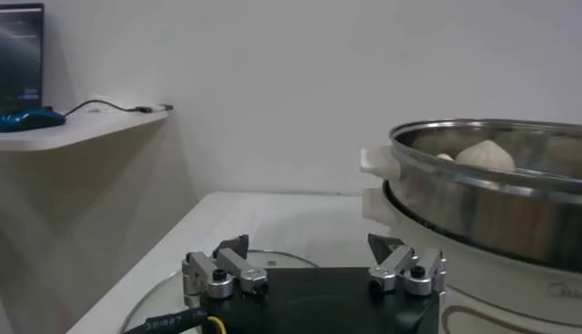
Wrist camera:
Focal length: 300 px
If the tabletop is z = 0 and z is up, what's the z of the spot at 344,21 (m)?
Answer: 0.39 m
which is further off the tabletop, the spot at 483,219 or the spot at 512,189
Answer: the spot at 512,189
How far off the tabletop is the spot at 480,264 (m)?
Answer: 0.13 m
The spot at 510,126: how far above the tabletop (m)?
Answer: 0.21 m
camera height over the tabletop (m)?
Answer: 0.30 m
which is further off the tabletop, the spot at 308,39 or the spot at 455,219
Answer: the spot at 308,39
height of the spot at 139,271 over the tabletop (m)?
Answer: 0.00 m
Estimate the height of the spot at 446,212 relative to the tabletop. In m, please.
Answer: 0.17 m
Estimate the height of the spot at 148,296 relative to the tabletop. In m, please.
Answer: 0.00 m
